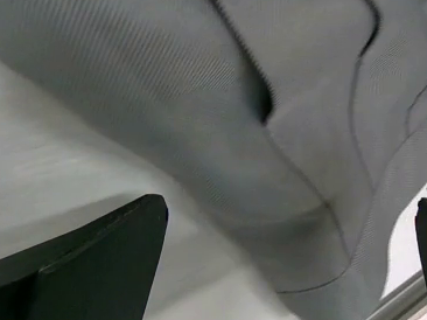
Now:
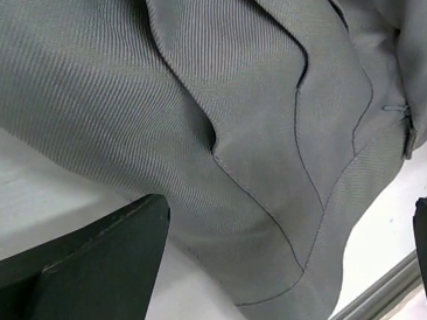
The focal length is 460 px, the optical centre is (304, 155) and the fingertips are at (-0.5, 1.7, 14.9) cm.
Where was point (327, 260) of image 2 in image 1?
[375, 249]
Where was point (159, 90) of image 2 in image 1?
[213, 47]
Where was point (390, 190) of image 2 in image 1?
out of view
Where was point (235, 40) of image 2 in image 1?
out of view
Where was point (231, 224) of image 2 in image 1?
[278, 206]
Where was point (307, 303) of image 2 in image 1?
[352, 294]
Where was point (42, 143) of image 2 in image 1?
[78, 103]
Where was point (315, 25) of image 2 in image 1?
out of view
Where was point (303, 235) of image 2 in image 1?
[353, 220]
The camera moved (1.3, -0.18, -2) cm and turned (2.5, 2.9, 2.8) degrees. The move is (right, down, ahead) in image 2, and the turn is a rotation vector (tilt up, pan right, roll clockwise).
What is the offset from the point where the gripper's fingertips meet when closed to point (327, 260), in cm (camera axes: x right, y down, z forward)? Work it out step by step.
Match in image 1: (375, 249)
Lens distortion: small
Corrected for the turn = (375, 249) rotated by (-2.5, -2.9, -2.8) degrees = (357, 266)
Parallax in x = 357 - 327 = 30 px
Pixels from centre = 357 - 304 = 53 px
Depth = (focal length * move right - pixels from centre * move ahead) / parallax = (460 * 1.3 - 53 * (-2)) / 30 = (598 - (-106)) / 30 = 704 / 30 = 23.5 cm
Right of the camera = (x - centre x) * depth / focal length = (327 - 304) * 23.5 / 460 = 1.2 cm
Down from the camera = (y - centre y) * depth / focal length = (260 - 155) * 23.5 / 460 = 5.4 cm
Offset = (right, down, depth) - fingertips = (1.2, 5.4, 23.5) - (-0.5, 1.7, 14.9) = (1.7, 3.7, 8.6) cm
Between the fingers? no
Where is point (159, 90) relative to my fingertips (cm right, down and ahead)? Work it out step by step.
Match in image 1: (213, 47)
Lens distortion: small
Corrected for the turn = (213, 47) rotated by (-2.5, -2.9, -2.8) degrees = (185, 72)
Parallax in x = 185 - 159 = 26 px
Pixels from centre = 185 - 304 = -119 px
Depth = (focal length * move right - pixels from centre * move ahead) / parallax = (460 * 1.3 - (-119) * (-2)) / 26 = (598 - 238) / 26 = 360 / 26 = 13.8 cm
Right of the camera = (x - centre x) * depth / focal length = (159 - 304) * 13.8 / 460 = -4.3 cm
Down from the camera = (y - centre y) * depth / focal length = (90 - 155) * 13.8 / 460 = -1.9 cm
Offset = (right, down, depth) - fingertips = (-4.3, -1.9, 13.8) - (-0.5, 1.7, 14.9) = (-3.8, -3.6, -1.1) cm
Between the fingers? no
